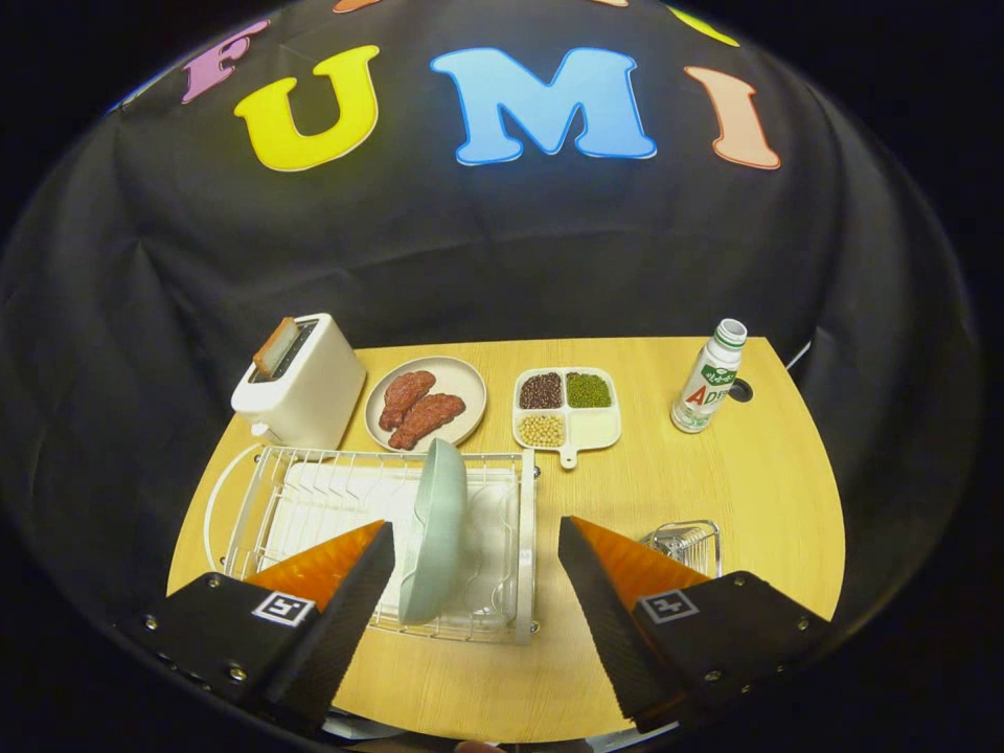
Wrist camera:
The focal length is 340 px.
Am I right that the white four-compartment tray at (596, 421) is wider than 8 cm? Answer yes or no.
yes
Which is farther from the spot the photo was taken from, the white toaster at (294, 401) or the plate at (457, 374)? Reply in plain English.
The plate is more distant.
Estimate the real-world distance between the plate at (457, 374) and the white toaster at (294, 401). Reply in plain English.
Best guess: 27.1 cm.
